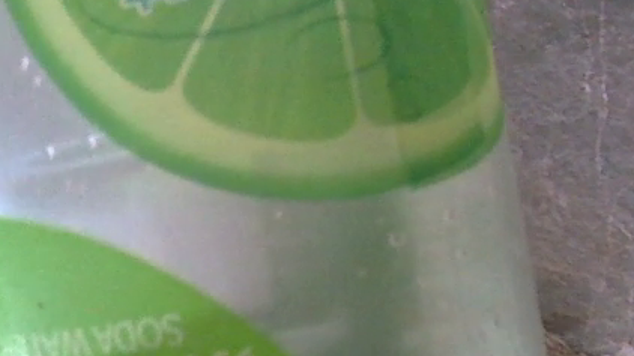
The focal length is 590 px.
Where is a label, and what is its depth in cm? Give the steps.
Location: (256, 8)
Edges: (15, 18), (484, 18)
Size in the image = 484 - 15 = 469 px
True size ≈ 4.1 cm
Distance = focal length · true size / size in the image = 590 · 4.1 / 469 = 5.2 cm
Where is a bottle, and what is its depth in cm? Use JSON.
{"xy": [206, 53], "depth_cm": 4.7}
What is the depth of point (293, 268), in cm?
4.7
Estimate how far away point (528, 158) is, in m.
0.10
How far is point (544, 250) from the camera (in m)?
0.10
